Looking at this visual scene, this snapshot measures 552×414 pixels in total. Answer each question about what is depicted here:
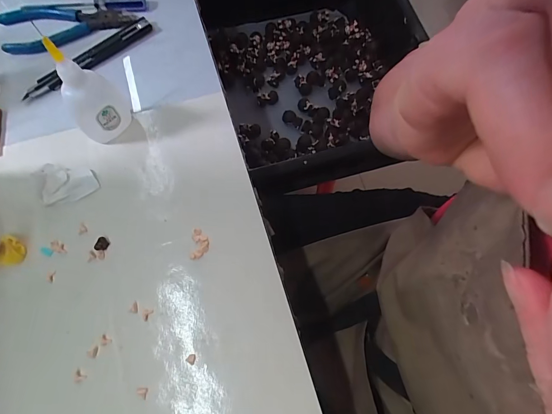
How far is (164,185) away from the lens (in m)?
0.30

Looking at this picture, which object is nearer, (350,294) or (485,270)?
(485,270)

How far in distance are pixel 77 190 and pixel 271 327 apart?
0.653 ft

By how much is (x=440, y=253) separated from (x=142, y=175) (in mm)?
245

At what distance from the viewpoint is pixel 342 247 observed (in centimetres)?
45.3

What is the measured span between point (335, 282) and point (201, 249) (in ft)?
0.78

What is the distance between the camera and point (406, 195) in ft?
1.69

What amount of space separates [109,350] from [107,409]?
0.04m

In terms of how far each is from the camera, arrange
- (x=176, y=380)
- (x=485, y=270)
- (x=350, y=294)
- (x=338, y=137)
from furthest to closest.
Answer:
(x=338, y=137) > (x=350, y=294) > (x=176, y=380) > (x=485, y=270)

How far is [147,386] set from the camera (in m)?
0.25

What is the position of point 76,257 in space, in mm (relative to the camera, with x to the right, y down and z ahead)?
(-163, 41, 275)

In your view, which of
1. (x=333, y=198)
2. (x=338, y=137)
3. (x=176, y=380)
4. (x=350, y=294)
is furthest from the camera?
(x=338, y=137)

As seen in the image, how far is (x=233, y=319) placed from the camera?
10.56 inches

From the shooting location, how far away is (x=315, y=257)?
455 millimetres

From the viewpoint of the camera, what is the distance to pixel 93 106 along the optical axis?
0.27 m

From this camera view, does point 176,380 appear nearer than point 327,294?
Yes

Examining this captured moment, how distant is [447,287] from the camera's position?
0.795ft

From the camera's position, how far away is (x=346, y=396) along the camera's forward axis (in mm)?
403

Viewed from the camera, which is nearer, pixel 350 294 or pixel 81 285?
pixel 81 285

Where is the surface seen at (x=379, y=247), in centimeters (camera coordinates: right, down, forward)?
(13.1, 5.2, 44.3)

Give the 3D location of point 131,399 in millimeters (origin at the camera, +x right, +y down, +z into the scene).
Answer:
(-104, 139, 245)

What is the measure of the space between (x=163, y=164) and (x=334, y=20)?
57.9 cm

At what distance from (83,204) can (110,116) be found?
0.256 ft
